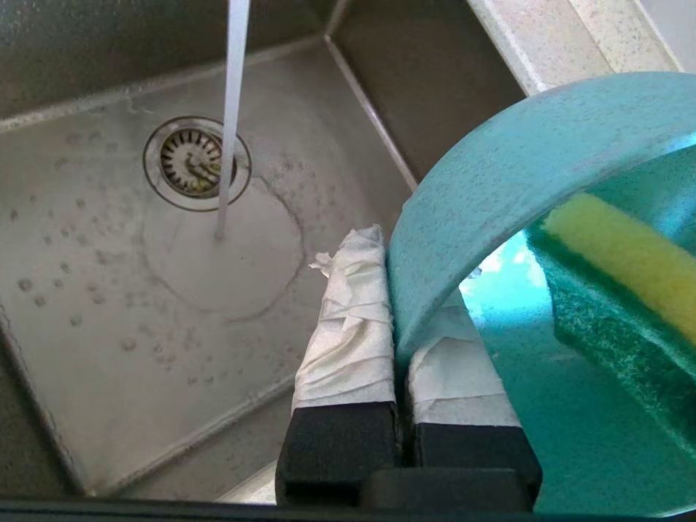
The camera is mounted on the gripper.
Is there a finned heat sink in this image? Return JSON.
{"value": false}
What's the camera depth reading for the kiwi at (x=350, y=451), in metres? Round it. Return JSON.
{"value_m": null}
